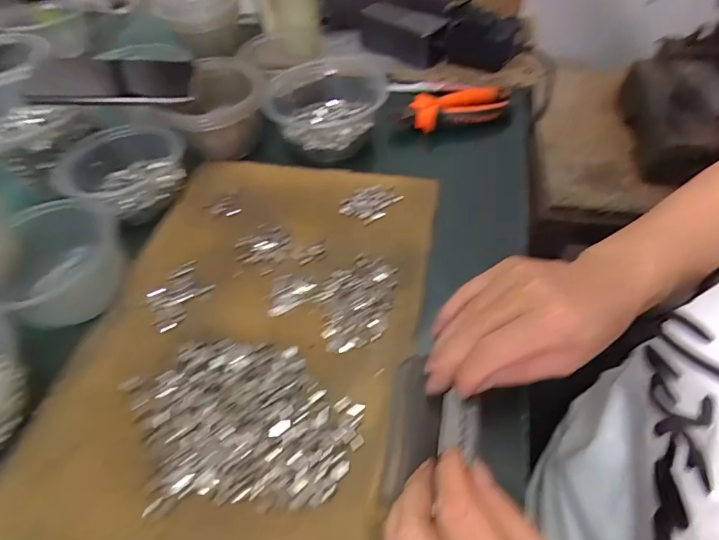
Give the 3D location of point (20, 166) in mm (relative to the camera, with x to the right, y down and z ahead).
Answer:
(-347, -106, 424)

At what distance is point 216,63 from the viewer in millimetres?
460

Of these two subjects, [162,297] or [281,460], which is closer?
[281,460]

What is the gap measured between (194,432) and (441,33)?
53.4 cm

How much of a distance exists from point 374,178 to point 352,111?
12.2 cm

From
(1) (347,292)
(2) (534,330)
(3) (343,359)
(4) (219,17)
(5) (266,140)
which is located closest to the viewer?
(2) (534,330)

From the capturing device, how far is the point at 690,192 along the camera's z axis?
0.33 metres

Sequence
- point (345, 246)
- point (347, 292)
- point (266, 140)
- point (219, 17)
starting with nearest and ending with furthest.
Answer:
point (347, 292), point (345, 246), point (266, 140), point (219, 17)

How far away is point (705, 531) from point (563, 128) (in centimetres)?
45.4

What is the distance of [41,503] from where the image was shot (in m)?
0.26

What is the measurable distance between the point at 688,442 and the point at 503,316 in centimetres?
10.7

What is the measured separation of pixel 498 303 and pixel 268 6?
1.927ft

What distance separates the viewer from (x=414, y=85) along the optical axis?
1.807 ft

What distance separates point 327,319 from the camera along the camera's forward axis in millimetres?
335

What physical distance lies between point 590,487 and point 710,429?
0.11m

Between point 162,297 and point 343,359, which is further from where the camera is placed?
point 162,297

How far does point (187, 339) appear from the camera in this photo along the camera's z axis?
13.04 inches

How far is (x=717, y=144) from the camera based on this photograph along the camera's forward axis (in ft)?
1.33

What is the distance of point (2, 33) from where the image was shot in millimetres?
569

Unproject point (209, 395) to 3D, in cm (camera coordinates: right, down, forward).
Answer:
(-10.7, 8.9, 29.5)

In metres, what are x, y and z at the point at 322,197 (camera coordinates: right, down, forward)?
(-0.038, -0.074, 0.425)

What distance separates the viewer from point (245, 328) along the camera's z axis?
335 mm

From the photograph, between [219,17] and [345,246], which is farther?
[219,17]
